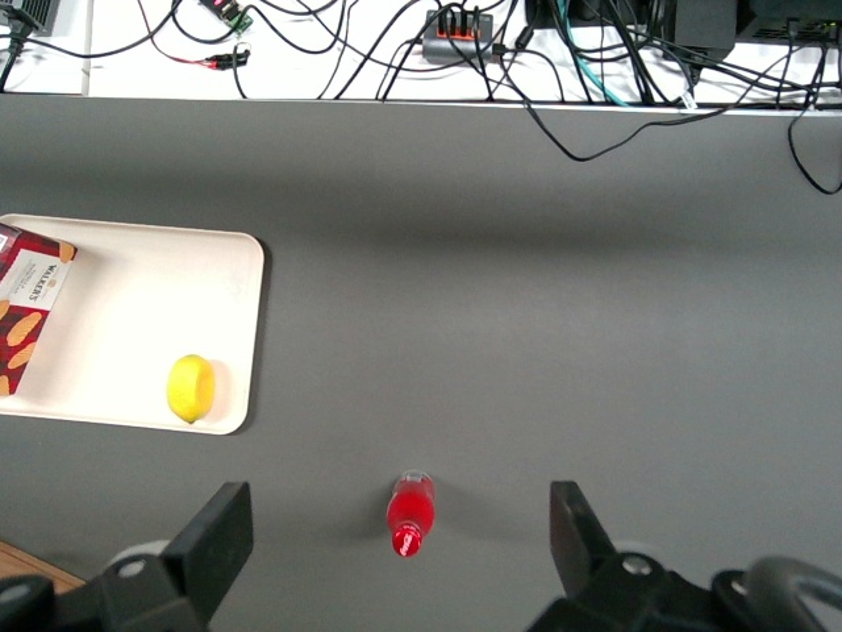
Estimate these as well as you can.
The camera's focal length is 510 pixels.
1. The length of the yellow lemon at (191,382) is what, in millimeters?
82
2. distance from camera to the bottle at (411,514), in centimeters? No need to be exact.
52
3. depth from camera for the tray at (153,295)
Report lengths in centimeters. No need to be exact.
68
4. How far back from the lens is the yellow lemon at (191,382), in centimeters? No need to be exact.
63
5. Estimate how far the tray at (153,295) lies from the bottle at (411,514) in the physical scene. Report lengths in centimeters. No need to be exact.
45
